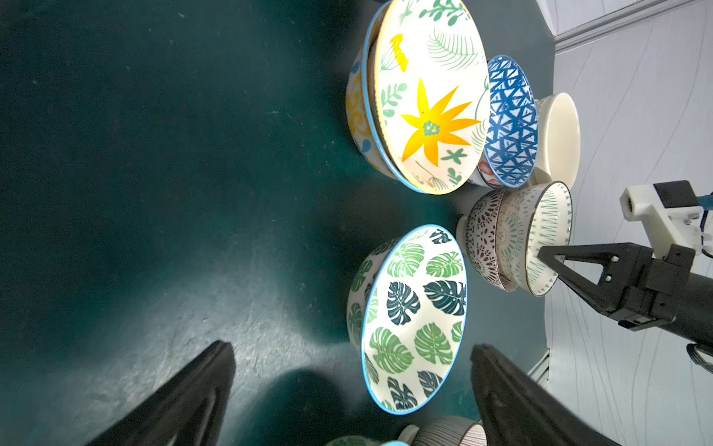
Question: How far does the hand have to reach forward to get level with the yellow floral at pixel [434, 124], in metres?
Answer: 0.155 m forward.

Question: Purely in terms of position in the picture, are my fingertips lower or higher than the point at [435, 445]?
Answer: The fingertips are higher in the picture.

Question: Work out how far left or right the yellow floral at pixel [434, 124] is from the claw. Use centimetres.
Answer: Just about 6.7 cm right.

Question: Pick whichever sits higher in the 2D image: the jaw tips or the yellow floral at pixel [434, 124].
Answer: The yellow floral at pixel [434, 124] is higher in the 2D image.

